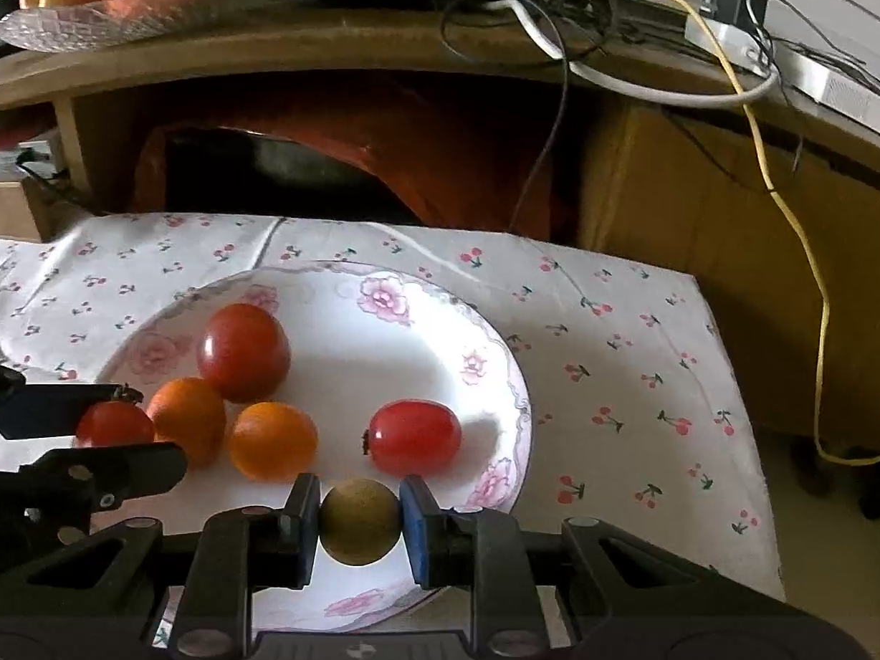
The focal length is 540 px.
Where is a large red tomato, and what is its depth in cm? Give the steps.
Location: (244, 352)
Endpoints: (231, 402), (260, 306)
Span in the image = sqrt((260 - 231)^2 + (402 - 306)^2) = 100 px
True span: about 4.2 cm
Depth = focal length * true span / span in the image = 540 * 4.2 / 100 = 22.7 cm
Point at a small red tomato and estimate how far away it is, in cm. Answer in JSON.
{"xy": [113, 426], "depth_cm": 16.2}
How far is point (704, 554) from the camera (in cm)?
17.3
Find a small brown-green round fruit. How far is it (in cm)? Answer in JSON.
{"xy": [360, 522], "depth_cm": 12.6}
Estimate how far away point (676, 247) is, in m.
0.31
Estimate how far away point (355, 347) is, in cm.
25.4
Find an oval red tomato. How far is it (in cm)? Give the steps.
Location: (415, 436)
Endpoints: (363, 437), (462, 440)
Span in the image = sqrt((462 - 363)^2 + (440 - 437)^2) = 99 px
True span: about 3.7 cm
Depth = focal length * true span / span in the image = 540 * 3.7 / 99 = 20.2 cm
